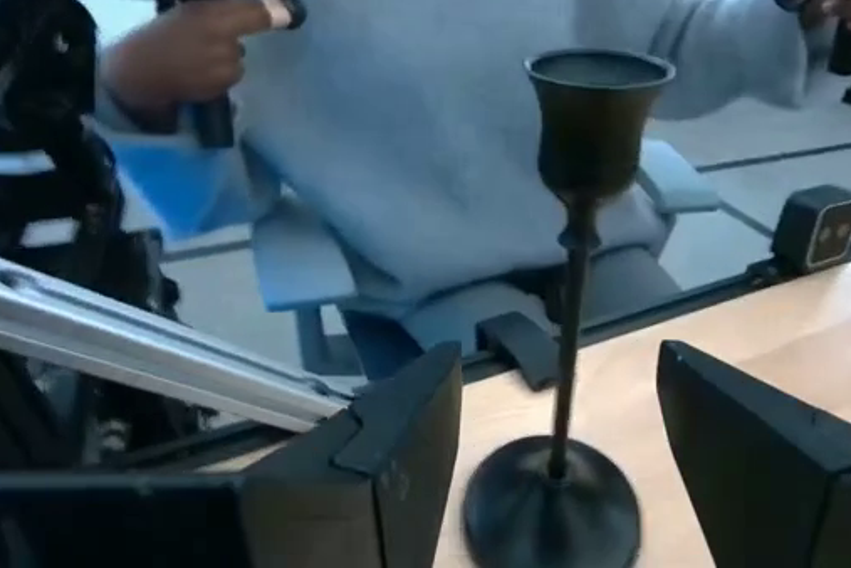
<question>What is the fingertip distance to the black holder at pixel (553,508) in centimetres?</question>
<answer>11.7 centimeters.</answer>
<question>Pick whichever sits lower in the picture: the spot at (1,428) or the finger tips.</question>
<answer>The spot at (1,428).</answer>
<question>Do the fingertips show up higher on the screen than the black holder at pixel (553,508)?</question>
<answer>Yes.</answer>
